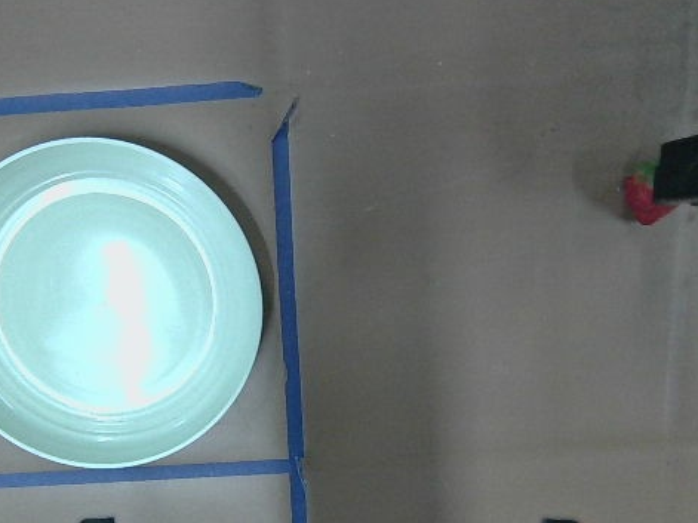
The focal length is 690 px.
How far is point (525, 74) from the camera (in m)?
0.40
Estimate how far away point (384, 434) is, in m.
0.45
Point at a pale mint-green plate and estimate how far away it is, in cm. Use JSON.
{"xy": [95, 291], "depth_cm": 42.2}
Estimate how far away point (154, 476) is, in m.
0.46
